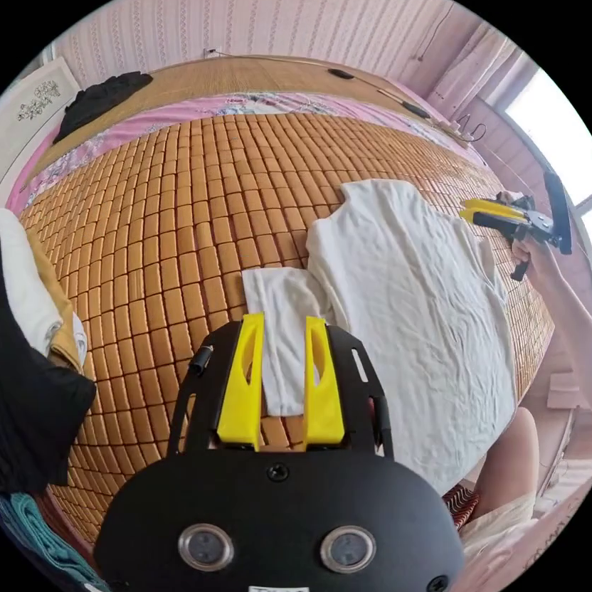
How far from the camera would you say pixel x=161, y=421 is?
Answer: Looks like 5.7in.
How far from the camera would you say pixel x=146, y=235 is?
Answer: Looks like 7.8in.
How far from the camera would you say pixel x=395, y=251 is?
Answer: Looks like 10.5in.
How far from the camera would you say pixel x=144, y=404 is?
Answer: Looks like 5.8in.
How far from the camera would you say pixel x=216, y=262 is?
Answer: Looks like 8.1in.
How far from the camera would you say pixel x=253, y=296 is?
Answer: Looks like 7.9in.
